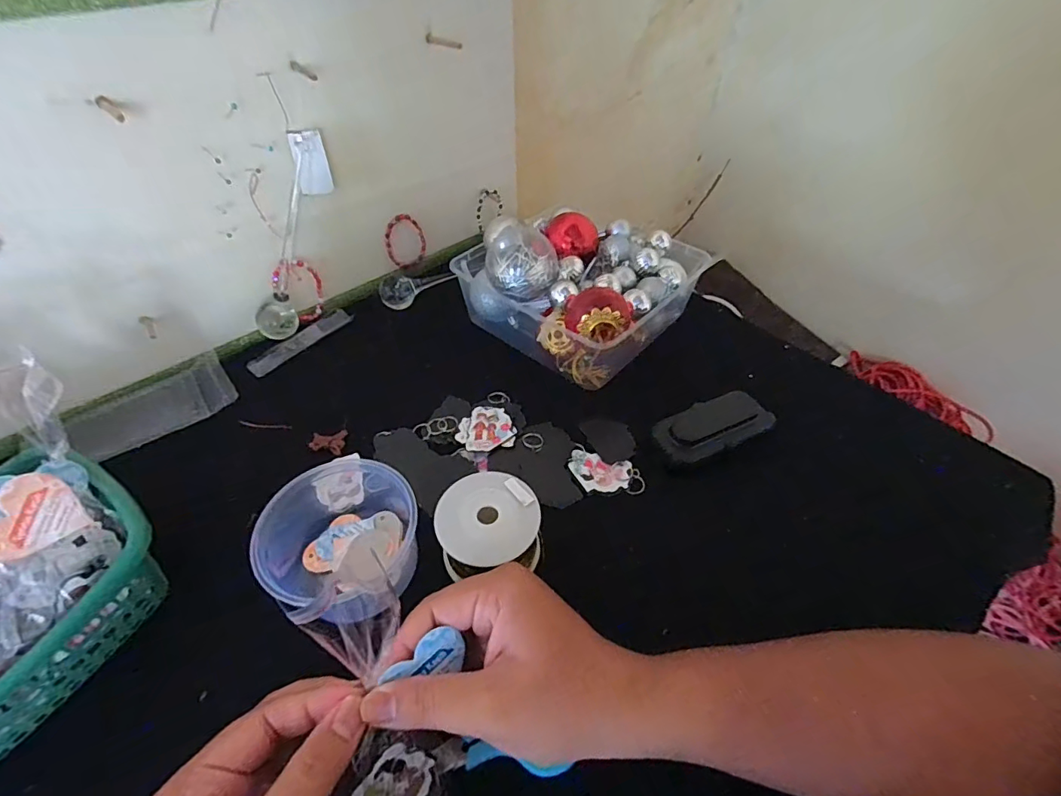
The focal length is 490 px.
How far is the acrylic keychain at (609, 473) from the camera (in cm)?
38.9
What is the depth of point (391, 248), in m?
0.573
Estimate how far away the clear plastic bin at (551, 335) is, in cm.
49.7
